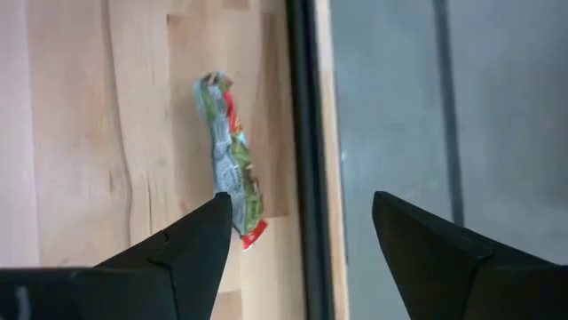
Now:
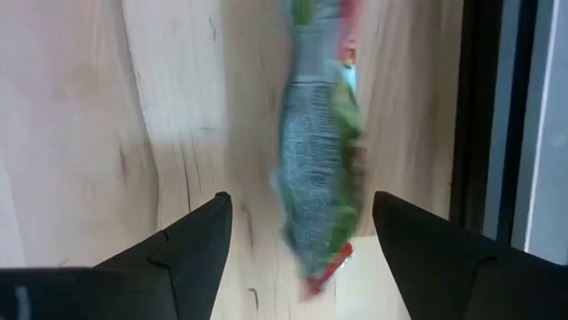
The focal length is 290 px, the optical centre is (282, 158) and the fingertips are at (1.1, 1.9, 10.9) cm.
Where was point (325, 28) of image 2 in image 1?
[224, 121]
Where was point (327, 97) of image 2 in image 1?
[231, 150]
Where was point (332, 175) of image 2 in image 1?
[242, 185]
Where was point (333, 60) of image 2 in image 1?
[231, 133]
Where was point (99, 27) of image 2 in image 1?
[104, 112]
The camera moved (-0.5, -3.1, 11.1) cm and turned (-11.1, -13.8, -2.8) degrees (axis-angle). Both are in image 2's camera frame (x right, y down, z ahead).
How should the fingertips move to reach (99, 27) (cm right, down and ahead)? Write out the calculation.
Match in image 1: (104, 112)
Lens distortion: small
Without the rotation = (104, 112) rotated by (11.1, 13.8, 2.8) degrees = (187, 53)
Shift in x = 187 − 99 = 88 px
Pixels from centre = 187 − 282 = -95 px
Depth = (focal length × move right − pixels from centre × move ahead) / shift = (290 × (-0.5) − (-95) × 11.1) / 88 = (-145 − (-1054.5)) / 88 = 909.5 / 88 = 10.3 cm
Right of the camera = (x − centre x) × depth / focal length = (99 − 282) × 10.3 / 290 = -6.5 cm
Down from the camera = (y − centre y) × depth / focal length = (27 − 158) × 10.3 / 290 = -4.7 cm
Offset = (right, down, depth) − fingertips = (-6.5, -4.7, 10.3) − (1.1, 1.9, 10.9) = (-7.6, -6.6, -0.6) cm
Between the fingers? no
